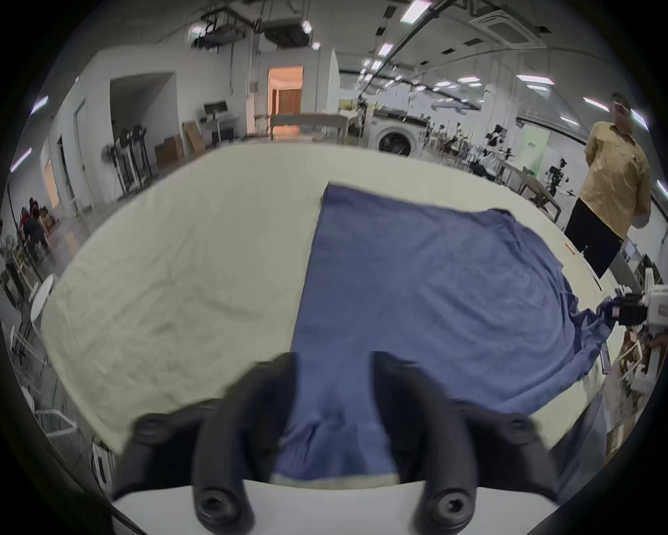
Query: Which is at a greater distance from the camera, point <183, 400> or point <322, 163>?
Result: point <322, 163>
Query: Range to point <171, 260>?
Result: 0.224 m
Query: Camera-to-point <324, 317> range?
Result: 0.197 m
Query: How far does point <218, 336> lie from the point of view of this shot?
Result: 0.166 m
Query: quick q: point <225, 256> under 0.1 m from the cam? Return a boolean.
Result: false
